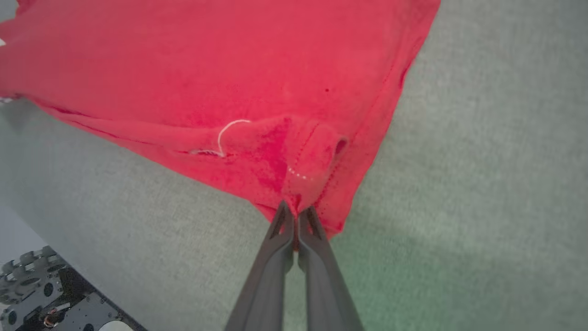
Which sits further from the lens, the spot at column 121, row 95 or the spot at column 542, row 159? the spot at column 121, row 95
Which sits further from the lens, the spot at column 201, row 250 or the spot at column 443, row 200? the spot at column 201, row 250
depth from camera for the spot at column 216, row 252 13.8 centimeters
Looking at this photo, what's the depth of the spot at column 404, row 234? 12.0 centimeters
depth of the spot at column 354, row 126 12.3 centimeters
